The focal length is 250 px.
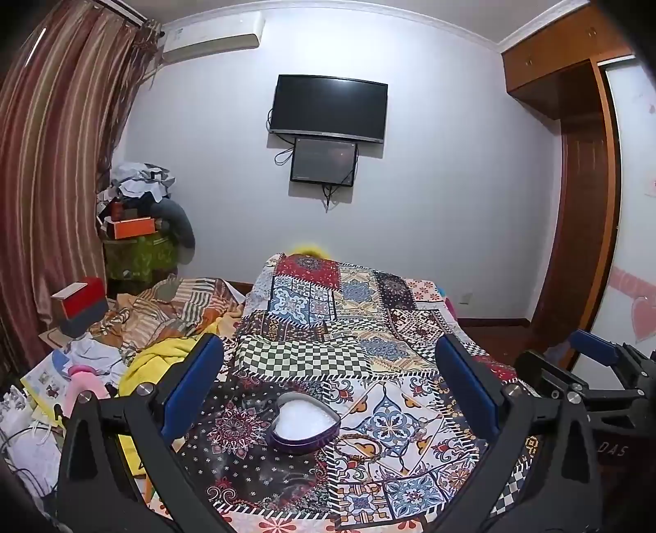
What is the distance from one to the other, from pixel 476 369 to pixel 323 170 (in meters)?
1.538

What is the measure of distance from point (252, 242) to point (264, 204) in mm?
273

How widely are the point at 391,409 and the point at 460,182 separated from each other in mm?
1689

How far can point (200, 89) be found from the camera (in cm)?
135.5

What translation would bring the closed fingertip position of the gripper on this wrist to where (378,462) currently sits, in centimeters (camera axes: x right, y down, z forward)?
(6.8, 23.6, 13.1)

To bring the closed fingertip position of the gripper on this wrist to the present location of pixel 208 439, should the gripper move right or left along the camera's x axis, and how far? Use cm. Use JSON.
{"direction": "left", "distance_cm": 16.5}

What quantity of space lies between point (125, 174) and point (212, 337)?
5.968 feet

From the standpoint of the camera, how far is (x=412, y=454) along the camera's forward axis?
0.902 ft

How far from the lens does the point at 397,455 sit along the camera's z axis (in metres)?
0.273

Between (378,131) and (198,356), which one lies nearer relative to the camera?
(198,356)

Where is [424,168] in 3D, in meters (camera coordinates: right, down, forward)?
(0.651, -0.651, 1.547)

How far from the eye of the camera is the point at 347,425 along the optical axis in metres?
0.331

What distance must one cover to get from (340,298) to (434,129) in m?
1.400

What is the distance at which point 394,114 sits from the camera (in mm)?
1443

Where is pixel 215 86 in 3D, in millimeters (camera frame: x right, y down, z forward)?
(-825, -1290, 1358)

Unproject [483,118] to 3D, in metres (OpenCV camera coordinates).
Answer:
(1.181, -1.115, 1.426)

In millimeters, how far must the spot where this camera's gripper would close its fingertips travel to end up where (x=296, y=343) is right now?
415

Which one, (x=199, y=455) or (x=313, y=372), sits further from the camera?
(x=313, y=372)

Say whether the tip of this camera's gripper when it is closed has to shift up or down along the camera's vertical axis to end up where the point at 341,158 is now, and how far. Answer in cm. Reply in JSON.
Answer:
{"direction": "up", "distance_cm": 69.0}

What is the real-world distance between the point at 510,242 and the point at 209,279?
216.6 centimetres

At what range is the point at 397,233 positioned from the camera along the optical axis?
5.491 ft

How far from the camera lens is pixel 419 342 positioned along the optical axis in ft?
2.243

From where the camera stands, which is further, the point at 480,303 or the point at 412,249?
the point at 480,303

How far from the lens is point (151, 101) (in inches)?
52.75

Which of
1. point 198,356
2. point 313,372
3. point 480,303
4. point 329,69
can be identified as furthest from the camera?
point 480,303

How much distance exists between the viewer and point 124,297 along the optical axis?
78.2 centimetres

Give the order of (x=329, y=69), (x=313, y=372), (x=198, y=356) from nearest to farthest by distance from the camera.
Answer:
(x=198, y=356), (x=313, y=372), (x=329, y=69)
